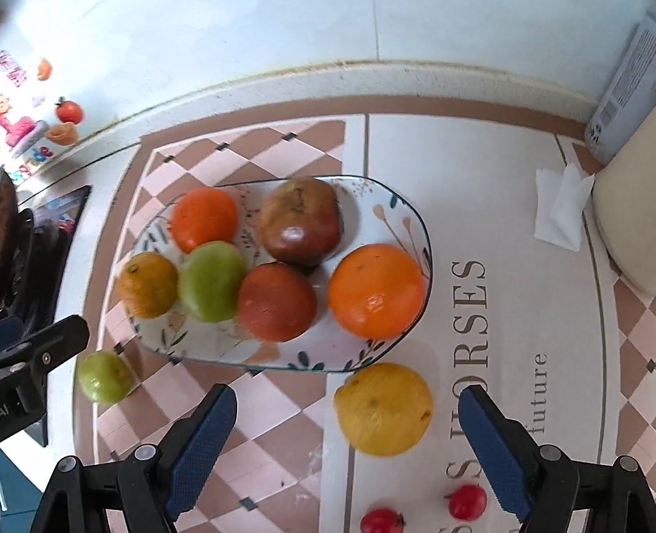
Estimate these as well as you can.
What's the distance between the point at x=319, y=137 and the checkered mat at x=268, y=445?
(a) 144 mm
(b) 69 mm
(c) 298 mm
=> (c) 298 mm
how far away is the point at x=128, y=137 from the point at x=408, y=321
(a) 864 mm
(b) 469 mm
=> (b) 469 mm
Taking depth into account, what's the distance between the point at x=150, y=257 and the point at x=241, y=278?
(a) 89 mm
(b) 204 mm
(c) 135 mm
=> (a) 89 mm
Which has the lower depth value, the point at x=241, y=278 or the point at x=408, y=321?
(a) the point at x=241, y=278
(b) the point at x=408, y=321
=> (b) the point at x=408, y=321
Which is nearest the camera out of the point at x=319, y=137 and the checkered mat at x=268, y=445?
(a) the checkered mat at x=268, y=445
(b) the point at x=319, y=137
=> (a) the checkered mat at x=268, y=445
